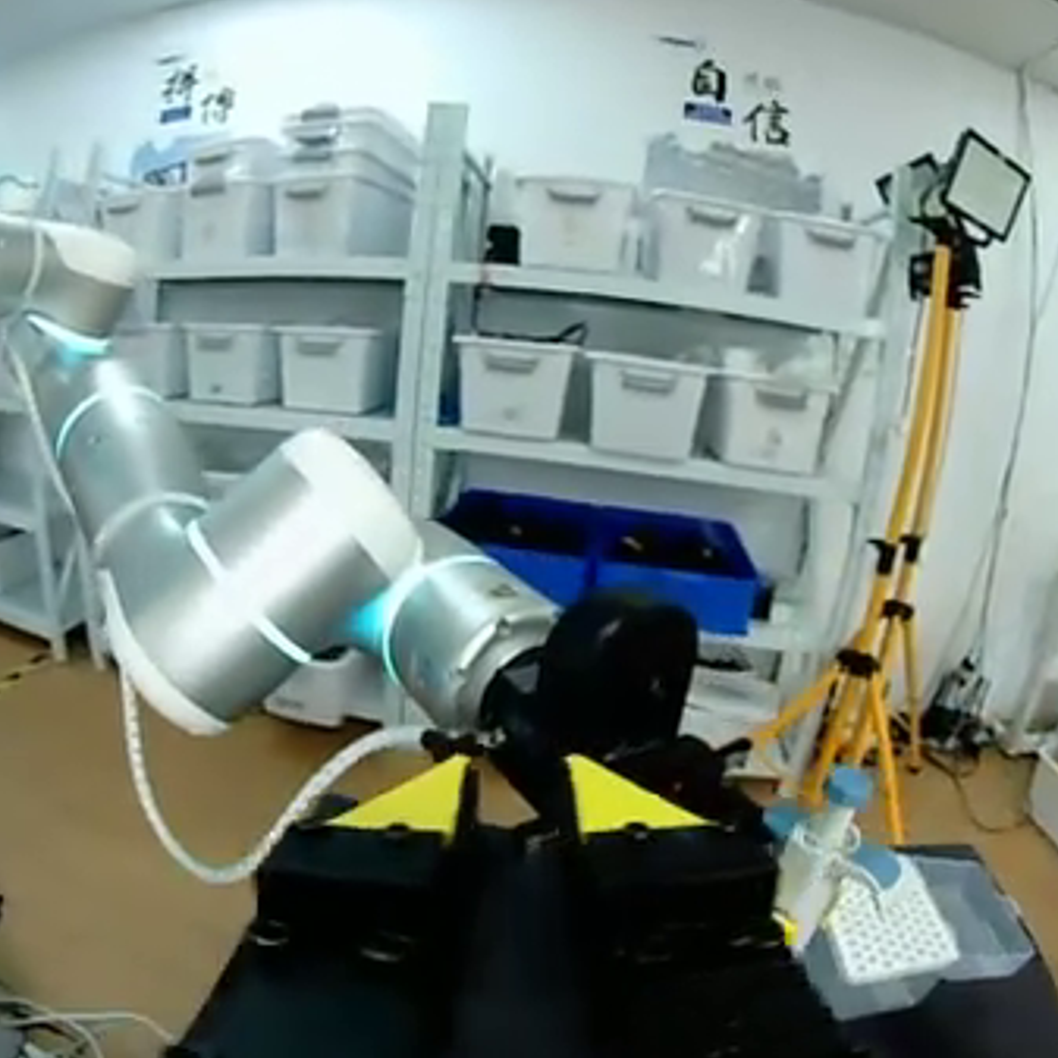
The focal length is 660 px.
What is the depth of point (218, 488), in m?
1.753
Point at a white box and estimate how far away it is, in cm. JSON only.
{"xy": [513, 378], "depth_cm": 153.9}
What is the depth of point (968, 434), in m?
1.949
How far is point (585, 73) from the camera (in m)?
1.822
